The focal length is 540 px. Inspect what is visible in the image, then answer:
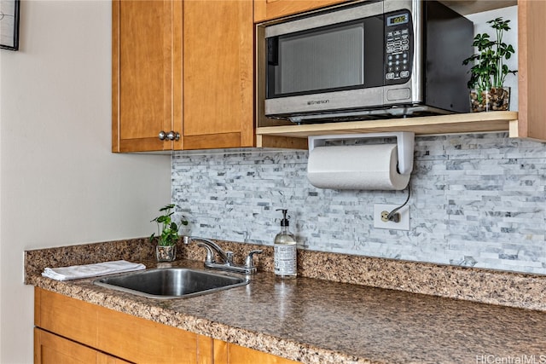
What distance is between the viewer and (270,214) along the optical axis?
216 cm

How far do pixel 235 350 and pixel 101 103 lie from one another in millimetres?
1339

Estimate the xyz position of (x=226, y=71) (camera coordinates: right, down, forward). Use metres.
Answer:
(-0.16, -0.38, 1.85)

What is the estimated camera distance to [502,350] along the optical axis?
1.16m

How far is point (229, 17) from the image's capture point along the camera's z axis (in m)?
1.84

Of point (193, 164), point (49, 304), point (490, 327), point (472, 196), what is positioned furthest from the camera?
point (193, 164)

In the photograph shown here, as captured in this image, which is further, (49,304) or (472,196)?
(49,304)

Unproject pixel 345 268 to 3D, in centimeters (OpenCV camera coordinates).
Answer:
(25, 30, 187)

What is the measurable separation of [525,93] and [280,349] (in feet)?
2.68

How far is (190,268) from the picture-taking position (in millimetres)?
2168

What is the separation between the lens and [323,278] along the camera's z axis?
192 cm

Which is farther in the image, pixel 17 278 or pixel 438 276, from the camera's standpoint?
pixel 17 278

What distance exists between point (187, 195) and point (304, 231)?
70 centimetres

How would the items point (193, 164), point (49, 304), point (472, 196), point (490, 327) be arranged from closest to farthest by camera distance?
point (490, 327) → point (472, 196) → point (49, 304) → point (193, 164)

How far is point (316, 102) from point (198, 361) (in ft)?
2.64

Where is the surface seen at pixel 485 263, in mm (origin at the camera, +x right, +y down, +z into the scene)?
(632, 243, 1598)

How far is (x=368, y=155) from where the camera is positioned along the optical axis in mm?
1687

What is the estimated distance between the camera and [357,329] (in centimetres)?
131

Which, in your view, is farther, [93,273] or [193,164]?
[193,164]

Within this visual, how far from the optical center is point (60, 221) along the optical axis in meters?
2.12

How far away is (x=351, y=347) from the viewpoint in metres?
1.18

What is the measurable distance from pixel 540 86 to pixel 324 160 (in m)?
0.69

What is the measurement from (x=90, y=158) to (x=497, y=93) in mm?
1597
